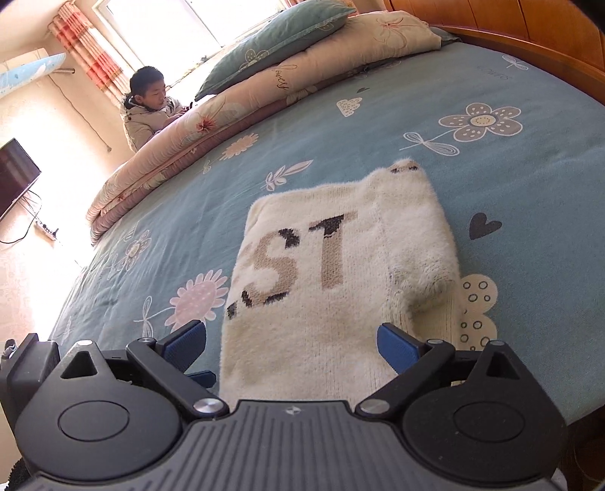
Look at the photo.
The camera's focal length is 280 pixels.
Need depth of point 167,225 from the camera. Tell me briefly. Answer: The image puts point 167,225 at a depth of 72.9 cm.
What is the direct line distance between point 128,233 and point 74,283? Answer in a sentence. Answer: Measured point to point, point 128,233 and point 74,283 are 53.9 cm apart.
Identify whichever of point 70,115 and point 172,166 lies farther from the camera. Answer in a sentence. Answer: In this photo, of point 70,115 and point 172,166, the more distant one is point 70,115.
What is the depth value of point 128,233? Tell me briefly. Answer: Looking through the camera, point 128,233 is about 93.5 cm away.
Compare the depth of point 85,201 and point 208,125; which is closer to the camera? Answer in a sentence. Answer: Looking at point 85,201 and point 208,125, the camera sits closer to point 208,125.
